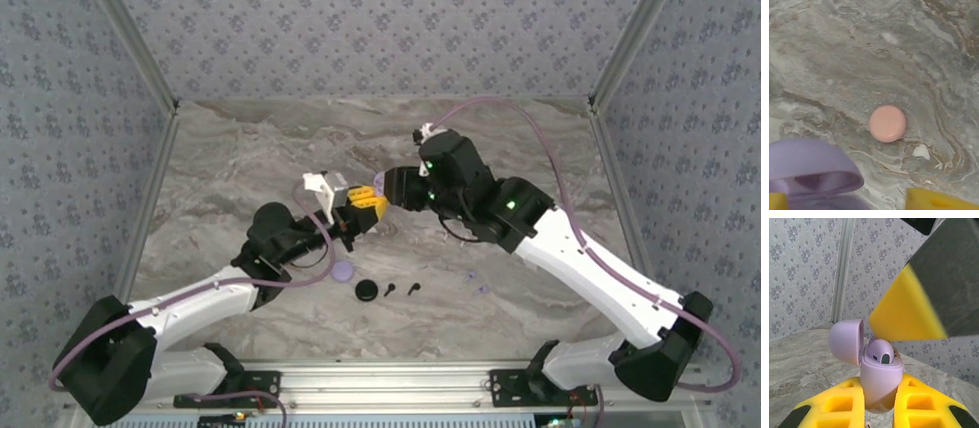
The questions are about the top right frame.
Need to know the nearer one: point (977, 172) or the purple charging case seen at (798, 179).

the purple charging case seen at (798, 179)

So how far away from us is point (926, 56) in this picture? No need to be exact.

44 centimetres

Is point (868, 197) at less than 74 centimetres from the camera? (Y/N)

Y

How far does point (850, 46) sit from the purple charging case seen at (798, 179)? No need to be exact.

41 centimetres

